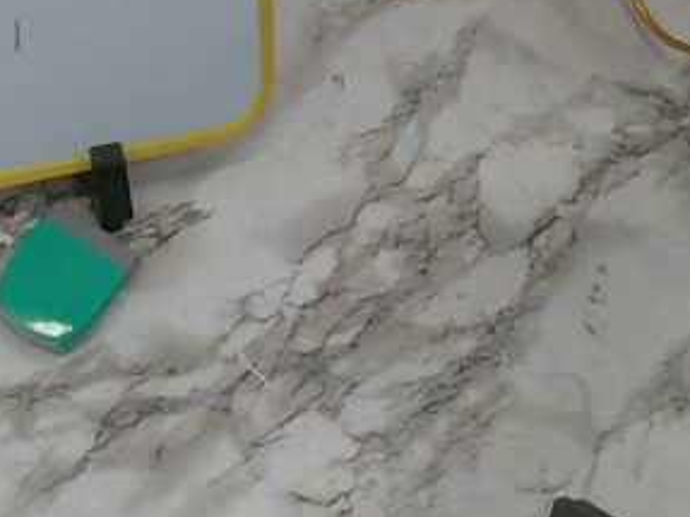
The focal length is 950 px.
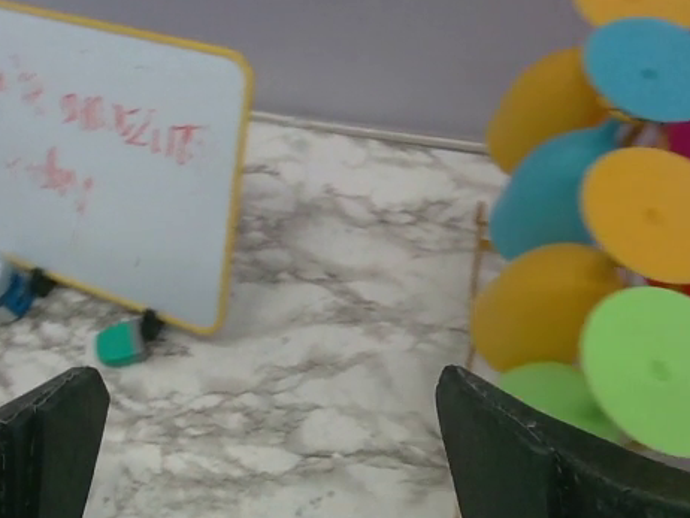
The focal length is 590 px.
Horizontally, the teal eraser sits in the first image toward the left.
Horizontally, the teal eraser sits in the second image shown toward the left.
